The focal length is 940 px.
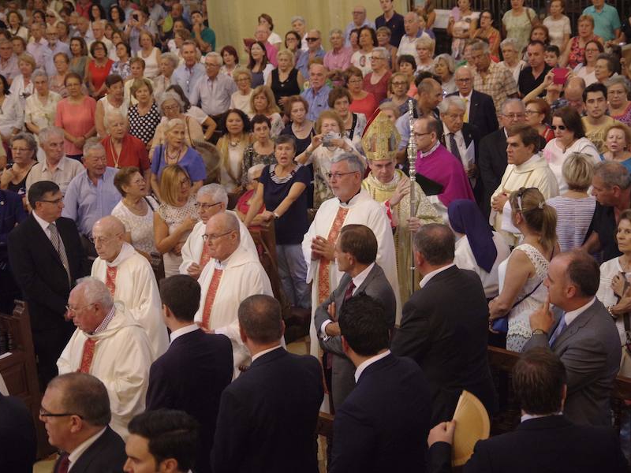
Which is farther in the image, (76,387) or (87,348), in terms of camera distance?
(87,348)

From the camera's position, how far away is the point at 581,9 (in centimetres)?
1441

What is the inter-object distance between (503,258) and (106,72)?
28.8 ft

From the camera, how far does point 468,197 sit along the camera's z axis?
7.63 m

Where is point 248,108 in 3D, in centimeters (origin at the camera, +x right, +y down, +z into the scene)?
(-82, -156, 1143)

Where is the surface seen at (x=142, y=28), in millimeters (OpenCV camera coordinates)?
(-2875, -3452, 15601)

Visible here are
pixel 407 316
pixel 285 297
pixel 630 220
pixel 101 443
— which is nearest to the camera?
pixel 101 443

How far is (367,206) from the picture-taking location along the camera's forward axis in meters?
6.51

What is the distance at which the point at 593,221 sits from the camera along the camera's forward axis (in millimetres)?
6464

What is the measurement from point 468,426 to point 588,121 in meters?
5.39

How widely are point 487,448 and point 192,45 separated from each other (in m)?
10.2

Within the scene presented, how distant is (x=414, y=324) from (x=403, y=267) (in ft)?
9.23

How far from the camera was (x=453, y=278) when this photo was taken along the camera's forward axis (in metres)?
4.62

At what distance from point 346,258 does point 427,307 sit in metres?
0.76

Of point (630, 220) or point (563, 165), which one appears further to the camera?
point (563, 165)

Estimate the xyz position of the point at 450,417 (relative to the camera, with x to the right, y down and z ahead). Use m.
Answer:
(0.66, 0.88, 4.55)

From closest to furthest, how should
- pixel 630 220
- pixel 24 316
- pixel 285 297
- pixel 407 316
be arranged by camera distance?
pixel 407 316 → pixel 630 220 → pixel 24 316 → pixel 285 297

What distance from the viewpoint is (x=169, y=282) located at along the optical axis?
480cm

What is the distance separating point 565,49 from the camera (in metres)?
12.1

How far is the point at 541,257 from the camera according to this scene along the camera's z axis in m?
5.25

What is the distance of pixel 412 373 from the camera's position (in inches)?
153

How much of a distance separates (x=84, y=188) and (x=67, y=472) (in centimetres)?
471

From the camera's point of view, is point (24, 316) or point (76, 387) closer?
point (76, 387)
